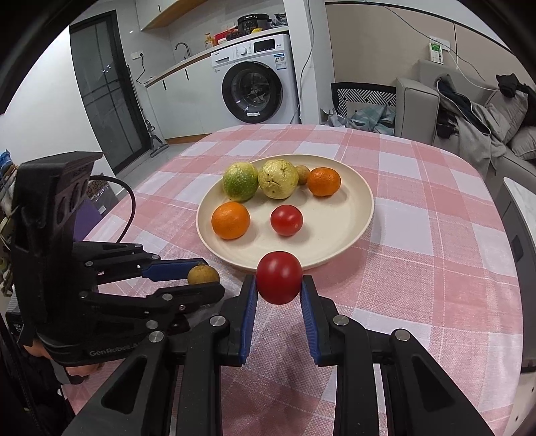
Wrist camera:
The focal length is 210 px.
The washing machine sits 96.4 centimetres from the camera.
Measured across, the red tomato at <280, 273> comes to 2.6 centimetres.
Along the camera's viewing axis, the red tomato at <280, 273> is 10.9 centimetres out.
